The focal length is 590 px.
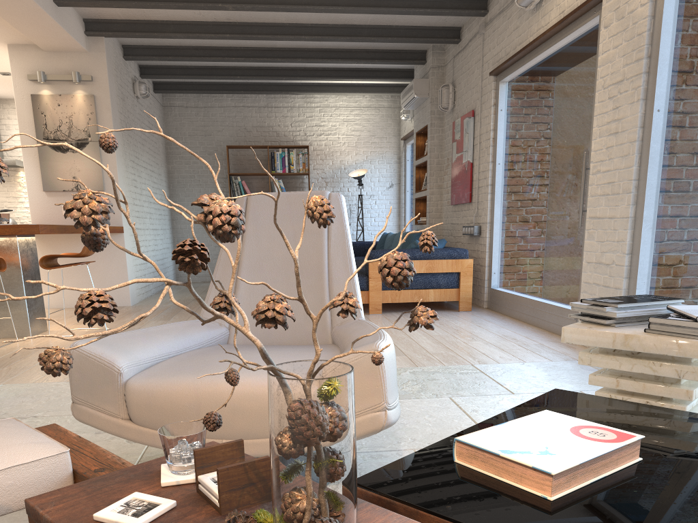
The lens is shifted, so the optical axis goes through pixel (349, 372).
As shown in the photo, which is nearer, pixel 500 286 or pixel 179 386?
pixel 179 386

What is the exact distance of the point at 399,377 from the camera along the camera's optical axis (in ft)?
11.4

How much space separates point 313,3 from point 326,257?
4.57 meters

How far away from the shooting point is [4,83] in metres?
7.92

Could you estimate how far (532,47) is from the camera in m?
4.89

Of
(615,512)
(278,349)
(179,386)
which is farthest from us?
(278,349)

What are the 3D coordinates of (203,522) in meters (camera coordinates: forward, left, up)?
(0.96, 0.24, -0.24)

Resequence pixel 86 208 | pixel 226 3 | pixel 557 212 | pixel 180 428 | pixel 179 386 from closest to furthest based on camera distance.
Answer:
pixel 86 208
pixel 180 428
pixel 179 386
pixel 557 212
pixel 226 3

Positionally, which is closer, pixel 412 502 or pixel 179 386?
pixel 412 502

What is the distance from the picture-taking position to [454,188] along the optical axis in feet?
23.2

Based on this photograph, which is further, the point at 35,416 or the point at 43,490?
the point at 35,416

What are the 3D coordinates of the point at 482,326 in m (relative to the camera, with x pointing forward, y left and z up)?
(5.20, -1.17, 0.40)

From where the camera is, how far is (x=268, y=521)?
0.91m

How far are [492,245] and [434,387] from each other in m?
3.34

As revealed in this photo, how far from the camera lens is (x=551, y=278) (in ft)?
16.2

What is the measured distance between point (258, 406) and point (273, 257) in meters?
0.87

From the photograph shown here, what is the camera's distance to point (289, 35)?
6.49 metres

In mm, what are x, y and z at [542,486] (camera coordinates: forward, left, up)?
(1129, -368, -217)

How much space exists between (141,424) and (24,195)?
900cm

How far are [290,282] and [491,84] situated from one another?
4.58 m

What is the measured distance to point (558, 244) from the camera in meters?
4.79

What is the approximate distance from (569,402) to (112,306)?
144cm

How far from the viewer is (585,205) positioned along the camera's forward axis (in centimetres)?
436
